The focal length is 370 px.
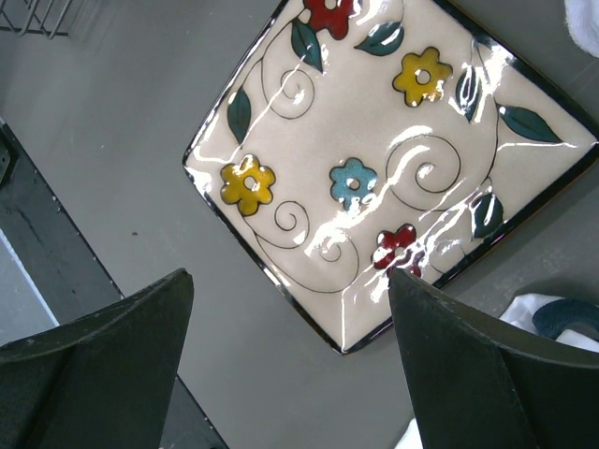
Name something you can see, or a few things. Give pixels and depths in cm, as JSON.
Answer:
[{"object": "square floral plate", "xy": [374, 159], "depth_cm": 24.7}]

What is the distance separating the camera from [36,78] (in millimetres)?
414

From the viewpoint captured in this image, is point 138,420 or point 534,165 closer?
point 138,420

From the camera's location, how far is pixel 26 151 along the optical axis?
0.44m

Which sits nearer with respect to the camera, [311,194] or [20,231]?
[311,194]

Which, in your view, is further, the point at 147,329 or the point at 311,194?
the point at 311,194

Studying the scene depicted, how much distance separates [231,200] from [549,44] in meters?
0.23

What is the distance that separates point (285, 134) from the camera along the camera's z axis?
10.74 inches

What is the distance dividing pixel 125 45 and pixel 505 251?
0.37m

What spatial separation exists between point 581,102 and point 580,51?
0.03 metres

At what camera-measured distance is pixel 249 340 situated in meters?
0.33

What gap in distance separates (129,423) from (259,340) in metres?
0.23

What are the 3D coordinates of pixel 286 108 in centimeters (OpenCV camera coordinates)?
(-0.9, -8.8, 26.9)

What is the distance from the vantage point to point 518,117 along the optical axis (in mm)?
202

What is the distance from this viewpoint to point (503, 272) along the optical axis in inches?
9.02

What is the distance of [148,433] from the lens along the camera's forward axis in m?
0.10

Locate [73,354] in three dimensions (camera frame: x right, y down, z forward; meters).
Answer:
(-0.043, 0.024, 0.069)

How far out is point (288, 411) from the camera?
318 mm
